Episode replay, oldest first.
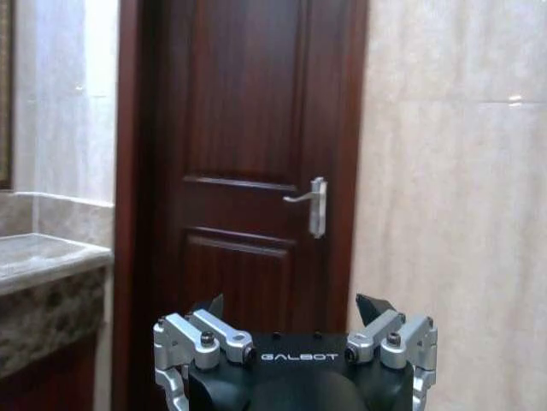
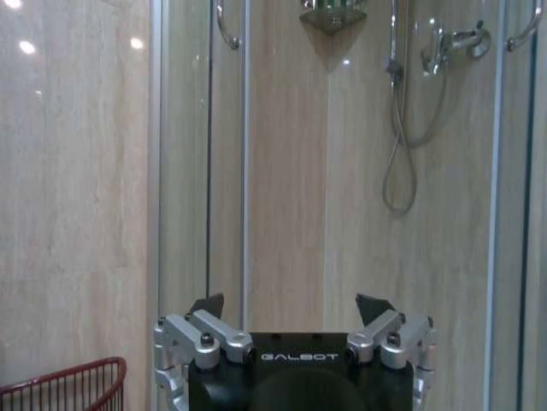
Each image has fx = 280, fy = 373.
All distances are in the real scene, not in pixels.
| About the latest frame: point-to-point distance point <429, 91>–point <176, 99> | 36 inches. |
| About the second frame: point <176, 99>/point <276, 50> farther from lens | Point <276, 50>. |
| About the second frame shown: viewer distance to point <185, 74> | 38 inches. |
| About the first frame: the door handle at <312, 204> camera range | 35 inches. |
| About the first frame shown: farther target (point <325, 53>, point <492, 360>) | Point <325, 53>. |
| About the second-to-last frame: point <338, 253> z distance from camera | 31 inches. |
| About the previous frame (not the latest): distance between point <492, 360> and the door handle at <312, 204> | 22 inches. |
